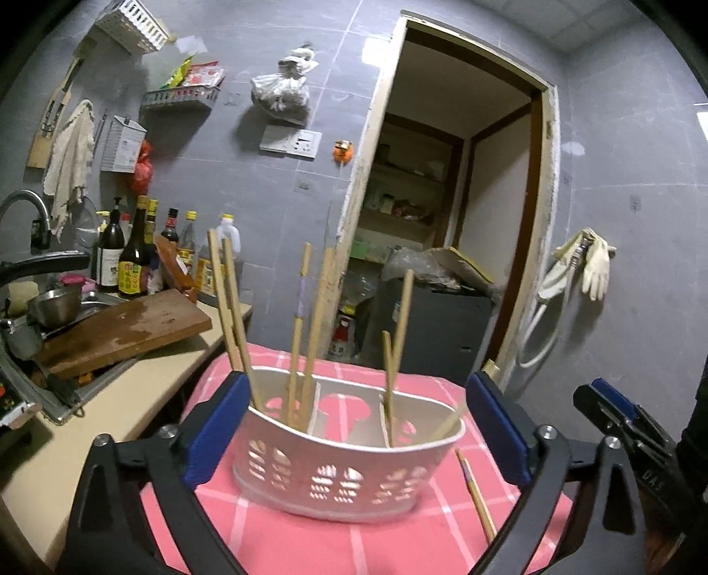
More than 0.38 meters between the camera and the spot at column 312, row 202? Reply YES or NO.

YES

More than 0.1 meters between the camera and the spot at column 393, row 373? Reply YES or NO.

YES

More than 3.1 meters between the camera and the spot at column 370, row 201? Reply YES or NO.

NO

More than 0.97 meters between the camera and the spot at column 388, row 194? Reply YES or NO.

YES

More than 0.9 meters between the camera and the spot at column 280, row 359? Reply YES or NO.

NO

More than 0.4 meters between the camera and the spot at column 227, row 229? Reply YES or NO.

YES

